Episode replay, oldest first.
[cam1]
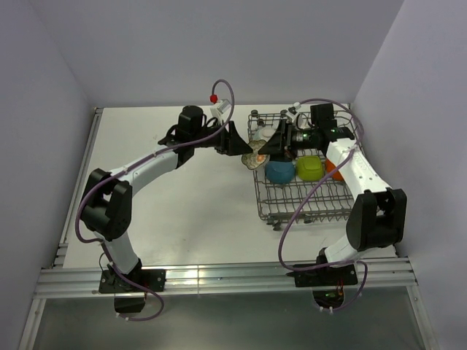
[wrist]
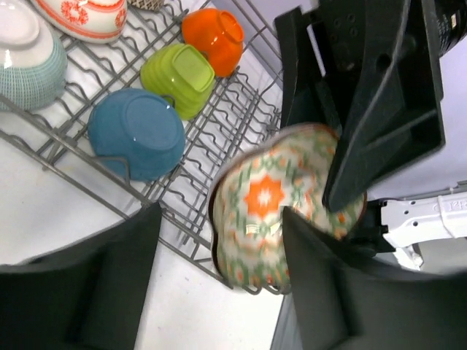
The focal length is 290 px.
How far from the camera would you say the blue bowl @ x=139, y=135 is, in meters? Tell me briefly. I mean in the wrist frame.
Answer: Roughly 0.306 m.
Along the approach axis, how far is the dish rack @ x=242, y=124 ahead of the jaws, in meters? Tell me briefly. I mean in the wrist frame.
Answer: 0.307 m more.
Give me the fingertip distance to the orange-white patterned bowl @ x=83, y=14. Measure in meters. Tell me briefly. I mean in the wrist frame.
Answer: About 0.302 m straight-line.
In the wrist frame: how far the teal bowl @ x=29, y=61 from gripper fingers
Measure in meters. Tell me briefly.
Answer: I'd put it at 0.235 m.
